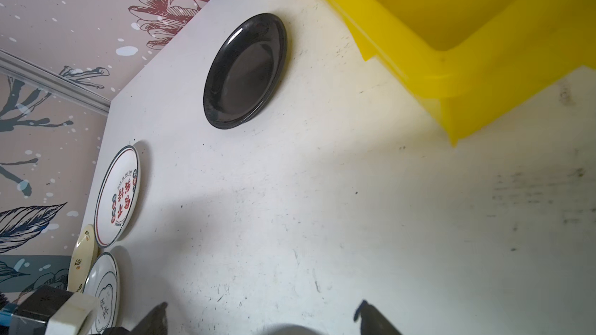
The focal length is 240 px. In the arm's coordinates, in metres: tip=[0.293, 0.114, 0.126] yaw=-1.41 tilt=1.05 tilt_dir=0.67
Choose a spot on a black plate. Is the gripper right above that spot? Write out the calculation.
Black plate: pixel (247, 66)
Where the gripper would land: (363, 301)
Gap right in the picture ≈ -0.106 m
Gap up in the picture ≈ 0.270 m
Picture right, in the arm's axes = (cos(yaw), sin(yaw)) = (cos(-1.41), sin(-1.41)) = (0.160, -0.987)
Picture up, in the arm's axes = (-sin(yaw), cos(yaw)) = (0.987, 0.160)
Move = gap right × picture right + gap up × picture up = -0.106 × (0.160, -0.987) + 0.270 × (0.987, 0.160) = (0.250, 0.148) m
Target = tip + move = (0.293, 0.114) + (0.250, 0.148) = (0.543, 0.262) m
Distance to move = √(0.250² + 0.148²) = 0.291 m
Lined up (within 0.02 m)? 0.291 ≥ 0.02, so no
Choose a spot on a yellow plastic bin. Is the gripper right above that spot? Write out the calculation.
Yellow plastic bin: pixel (476, 36)
Where the gripper would land: (363, 301)
Gap right in the picture ≈ 0.089 m
Gap up in the picture ≈ 0.085 m
Picture right, in the arm's axes = (cos(yaw), sin(yaw)) = (cos(-1.41), sin(-1.41)) = (0.160, -0.987)
Picture up, in the arm's axes = (-sin(yaw), cos(yaw)) = (0.987, 0.160)
Move = gap right × picture right + gap up × picture up = 0.089 × (0.160, -0.987) + 0.085 × (0.987, 0.160) = (0.098, -0.074) m
Target = tip + move = (0.293, 0.114) + (0.098, -0.074) = (0.391, 0.040) m
Distance to move = √(0.098² + (-0.074)²) = 0.123 m
Lined up (within 0.02 m)? 0.123 ≥ 0.02, so no
